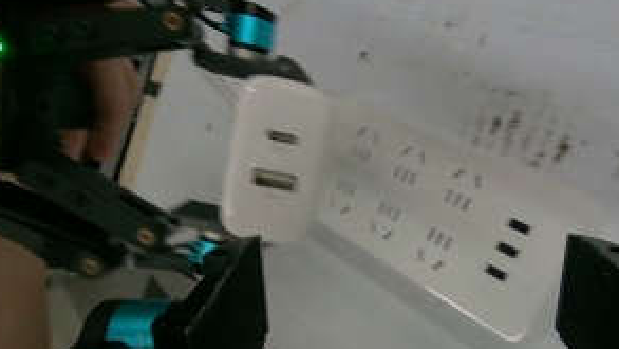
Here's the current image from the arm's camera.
[request] Tell me which way the strip should move sideways to be centred in the frame. Return JSON.
[reply] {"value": "left"}
[request] If the robot picked up the strip, would it need to carry it left or right to reach the charger? Return JSON.
[reply] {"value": "left"}
[request] Is the width of the charger too great for fingers that open to 1cm? Return JSON.
[reply] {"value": true}
[request] Toward the charger: does the strip go closer to the camera or farther from the camera? Return JSON.
[reply] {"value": "closer"}
[request] vertically in the picture, does the charger go down or up to reach the strip? Return JSON.
[reply] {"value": "down"}
